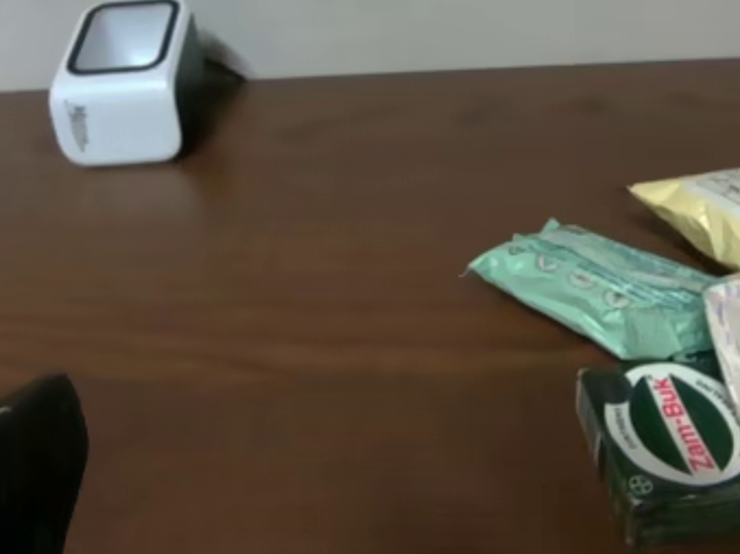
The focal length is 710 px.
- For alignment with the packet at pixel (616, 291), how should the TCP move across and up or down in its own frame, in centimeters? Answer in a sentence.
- Aligning the claw with the packet at pixel (616, 291) in the tool frame takes 8.3 centimeters right and 10.7 centimeters down.
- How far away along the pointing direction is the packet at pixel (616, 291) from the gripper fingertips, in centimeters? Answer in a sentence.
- The packet at pixel (616, 291) lies ahead of the gripper tips, along the gripper axis, by 19.5 centimeters.
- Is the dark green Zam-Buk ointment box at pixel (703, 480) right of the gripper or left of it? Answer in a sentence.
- The lateral correction needed for the dark green Zam-Buk ointment box at pixel (703, 480) is to the right.
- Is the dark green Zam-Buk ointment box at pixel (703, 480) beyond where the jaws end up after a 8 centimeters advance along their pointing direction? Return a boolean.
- True
